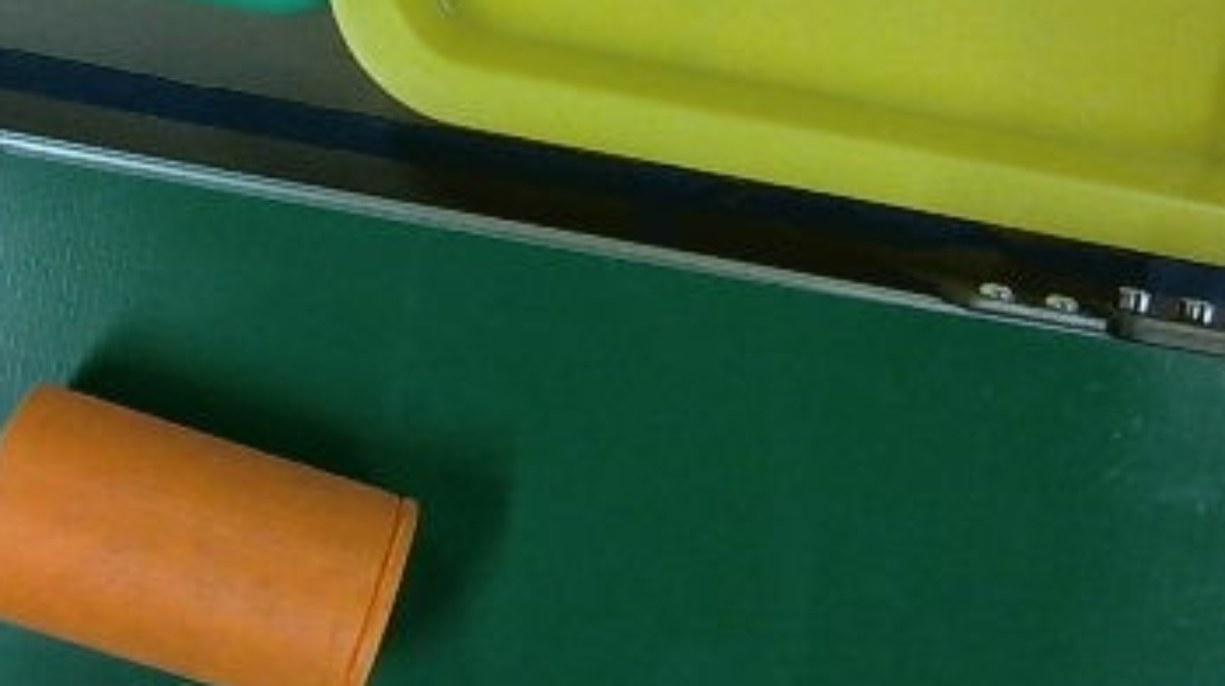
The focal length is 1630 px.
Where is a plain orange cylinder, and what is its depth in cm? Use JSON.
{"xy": [124, 533], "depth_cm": 31.4}
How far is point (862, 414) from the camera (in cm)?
34.5
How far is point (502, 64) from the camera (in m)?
0.383
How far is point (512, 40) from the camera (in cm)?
39.9
